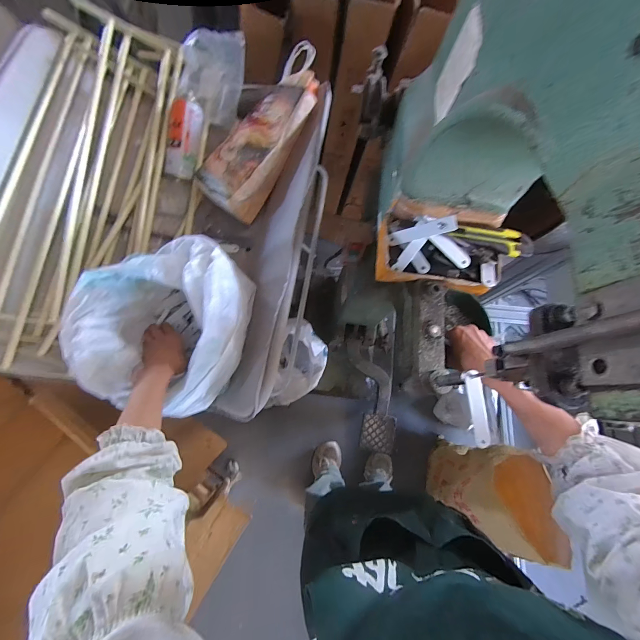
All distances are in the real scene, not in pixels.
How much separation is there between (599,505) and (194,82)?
40.85 inches

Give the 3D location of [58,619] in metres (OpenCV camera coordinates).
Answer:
(-0.185, 0.213, 0.216)

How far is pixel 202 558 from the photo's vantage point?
1018 mm

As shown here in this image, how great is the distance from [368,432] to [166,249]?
3.275 feet

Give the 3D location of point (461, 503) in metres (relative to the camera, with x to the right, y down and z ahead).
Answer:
(0.461, 0.596, 0.984)

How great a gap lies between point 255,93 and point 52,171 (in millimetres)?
480

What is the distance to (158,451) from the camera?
36.0 centimetres

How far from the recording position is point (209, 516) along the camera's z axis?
1.08m

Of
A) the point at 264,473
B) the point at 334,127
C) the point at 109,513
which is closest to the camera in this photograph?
the point at 109,513

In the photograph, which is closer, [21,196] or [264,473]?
[21,196]

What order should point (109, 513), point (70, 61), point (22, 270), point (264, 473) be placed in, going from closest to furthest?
point (109, 513) < point (22, 270) < point (70, 61) < point (264, 473)

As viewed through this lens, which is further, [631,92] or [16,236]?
[16,236]

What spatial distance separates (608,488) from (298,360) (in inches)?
38.95

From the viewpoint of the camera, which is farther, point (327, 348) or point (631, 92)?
point (327, 348)

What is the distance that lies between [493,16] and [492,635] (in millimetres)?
482

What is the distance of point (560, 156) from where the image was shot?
7.66 inches

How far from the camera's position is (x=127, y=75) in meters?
0.71

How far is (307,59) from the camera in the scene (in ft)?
2.02

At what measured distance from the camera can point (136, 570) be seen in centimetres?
23.6

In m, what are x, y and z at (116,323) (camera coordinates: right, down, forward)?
(-0.328, 0.007, 0.490)

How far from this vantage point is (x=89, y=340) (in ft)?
1.46

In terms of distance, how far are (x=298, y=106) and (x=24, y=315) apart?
652 mm

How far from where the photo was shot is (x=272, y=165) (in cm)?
61.5
